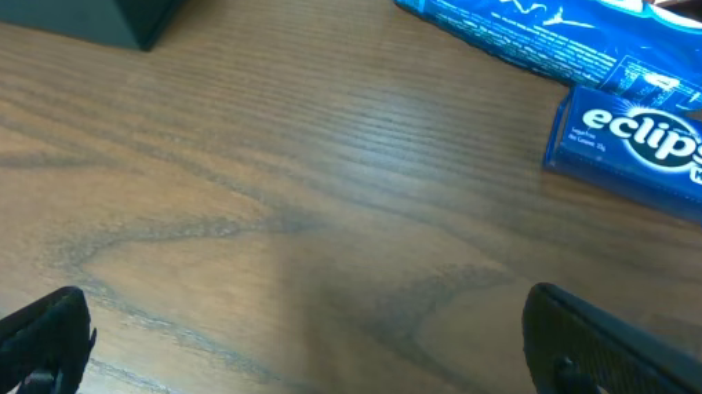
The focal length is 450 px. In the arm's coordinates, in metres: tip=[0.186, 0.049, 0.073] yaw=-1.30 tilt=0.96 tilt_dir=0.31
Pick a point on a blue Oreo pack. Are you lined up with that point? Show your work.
Blue Oreo pack: pixel (562, 26)
Going straight down, the gripper lands at: (311, 363)
Error right in the picture ≈ 0.114 m
Error up in the picture ≈ 0.134 m
Picture right, in the arm's axes = (cos(yaw), sin(yaw)) = (cos(-1.30), sin(-1.30)) = (0.267, -0.964)
Picture up, in the arm's axes = (-sin(yaw), cos(yaw)) = (0.964, 0.267)
Move = error right · picture right + error up · picture up = 0.114 · (0.267, -0.964) + 0.134 · (0.964, 0.267) = (0.160, -0.074) m
Goal = tip + move = (0.186, 0.049) + (0.160, -0.074) = (0.346, -0.025) m
Distance to move = √(0.160² + (-0.074)²) = 0.176 m
Lined up (within 0.02 m)? 0.176 ≥ 0.02, so no
